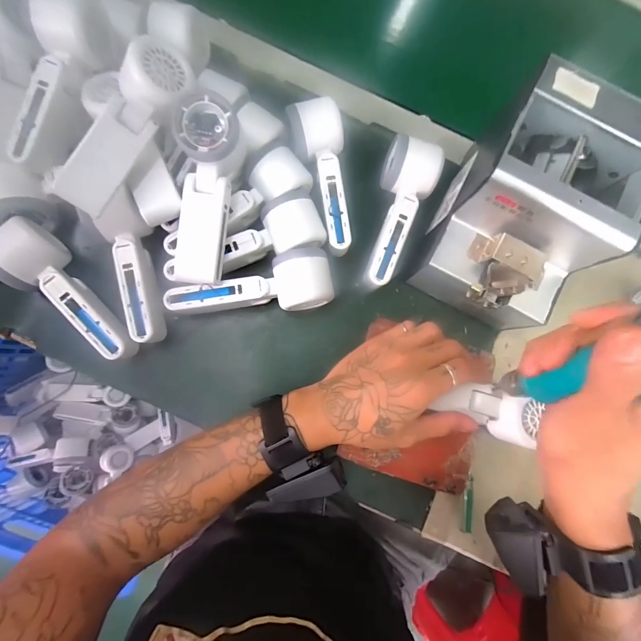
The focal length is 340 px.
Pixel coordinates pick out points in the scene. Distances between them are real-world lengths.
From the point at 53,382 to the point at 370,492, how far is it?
70.3cm

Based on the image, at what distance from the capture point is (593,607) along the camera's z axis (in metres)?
0.230

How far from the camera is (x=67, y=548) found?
0.261m

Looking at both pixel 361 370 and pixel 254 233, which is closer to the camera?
pixel 361 370

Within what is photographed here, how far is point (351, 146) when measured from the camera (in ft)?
1.276

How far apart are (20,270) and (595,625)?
1.762ft

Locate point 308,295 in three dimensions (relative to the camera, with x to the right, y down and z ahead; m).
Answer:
(-0.012, -0.025, 0.344)

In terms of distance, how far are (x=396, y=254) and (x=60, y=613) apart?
0.390 meters

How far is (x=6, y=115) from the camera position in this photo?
0.318 m

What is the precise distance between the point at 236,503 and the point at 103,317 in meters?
0.294

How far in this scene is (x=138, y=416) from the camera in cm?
75.0

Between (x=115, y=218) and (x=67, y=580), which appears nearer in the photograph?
(x=67, y=580)

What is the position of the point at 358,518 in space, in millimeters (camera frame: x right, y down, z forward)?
(55, 285, 484)

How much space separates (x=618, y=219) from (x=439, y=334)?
155mm

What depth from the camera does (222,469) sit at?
0.285 meters

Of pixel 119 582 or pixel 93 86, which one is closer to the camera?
pixel 119 582

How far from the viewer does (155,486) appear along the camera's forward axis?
0.281 metres

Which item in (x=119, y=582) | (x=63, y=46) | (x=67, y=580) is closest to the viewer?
(x=67, y=580)

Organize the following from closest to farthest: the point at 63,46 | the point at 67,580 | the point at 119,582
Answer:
the point at 67,580 → the point at 119,582 → the point at 63,46

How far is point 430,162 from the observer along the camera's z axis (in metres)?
0.351

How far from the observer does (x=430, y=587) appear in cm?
83.7

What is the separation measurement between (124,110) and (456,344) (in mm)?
357

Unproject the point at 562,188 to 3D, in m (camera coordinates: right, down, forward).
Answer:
(0.184, -0.101, 0.256)
